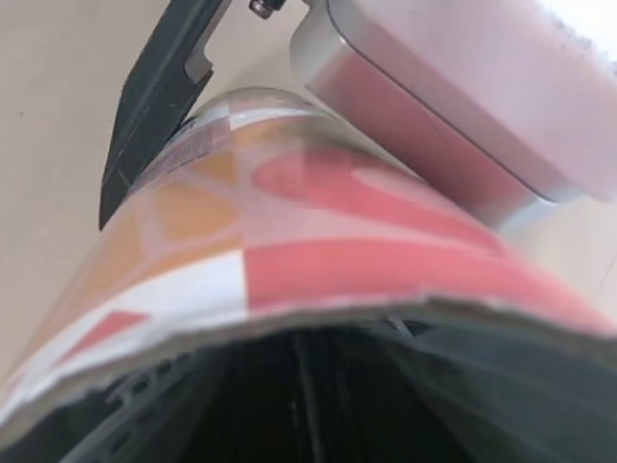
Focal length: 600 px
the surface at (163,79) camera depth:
13cm.
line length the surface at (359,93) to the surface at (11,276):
12cm.
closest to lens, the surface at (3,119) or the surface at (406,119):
The surface at (406,119).
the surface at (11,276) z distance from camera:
15cm.
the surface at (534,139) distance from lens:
6cm.
